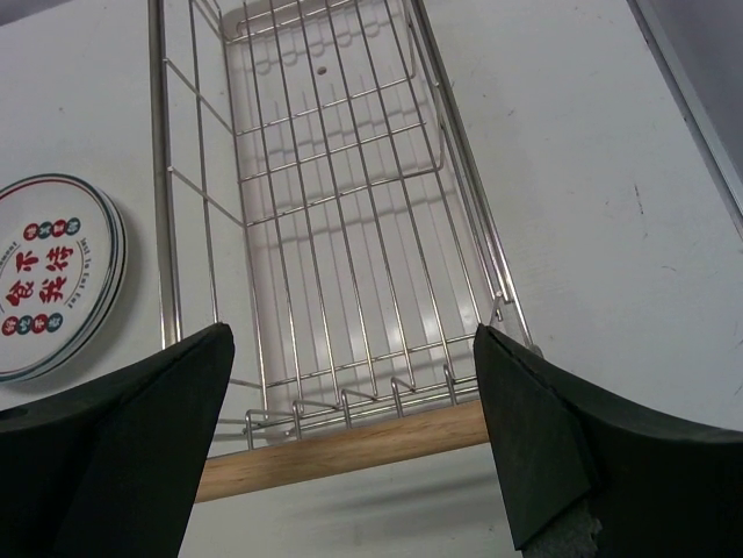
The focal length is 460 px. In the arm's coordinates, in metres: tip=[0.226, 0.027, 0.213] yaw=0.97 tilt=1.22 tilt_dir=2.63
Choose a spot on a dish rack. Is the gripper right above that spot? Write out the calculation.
Dish rack: pixel (326, 227)
Spot straight below the gripper: (423, 391)
Error right in the picture ≈ -0.077 m
Error up in the picture ≈ 0.134 m
Picture right, in the arm's axes = (cos(yaw), sin(yaw)) = (cos(0.97), sin(0.97)) = (0.565, 0.825)
Picture up, in the arm's axes = (-sin(yaw), cos(yaw)) = (-0.825, 0.565)
Move = error right * picture right + error up * picture up = -0.077 * (0.565, 0.825) + 0.134 * (-0.825, 0.565) = (-0.154, 0.012) m
New position = tip + move = (0.226, 0.027) + (-0.154, 0.012) = (0.072, 0.039) m
Distance to move = sqrt((-0.154)^2 + 0.012^2) = 0.154 m
Lined up (within 0.02 m)? 0.154 >= 0.02, so no
